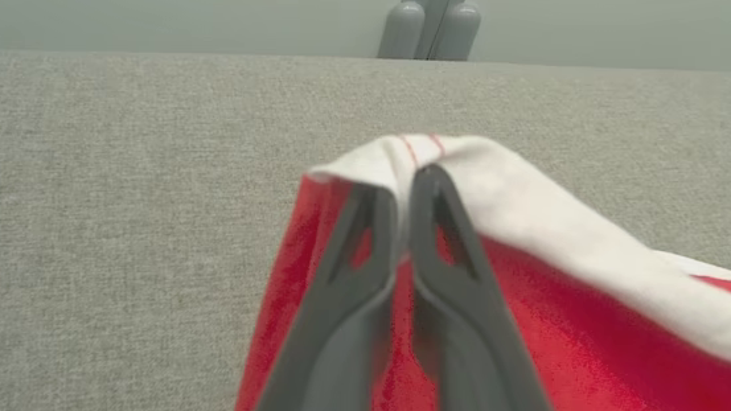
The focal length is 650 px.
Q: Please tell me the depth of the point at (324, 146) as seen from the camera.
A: 29.6 centimeters
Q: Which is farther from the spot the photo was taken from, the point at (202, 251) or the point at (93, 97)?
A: the point at (93, 97)
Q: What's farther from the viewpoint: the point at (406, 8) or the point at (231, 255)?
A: the point at (406, 8)
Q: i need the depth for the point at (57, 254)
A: 22.6 centimeters
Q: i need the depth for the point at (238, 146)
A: 28.5 centimeters
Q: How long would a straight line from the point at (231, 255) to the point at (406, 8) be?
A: 47.5 centimeters
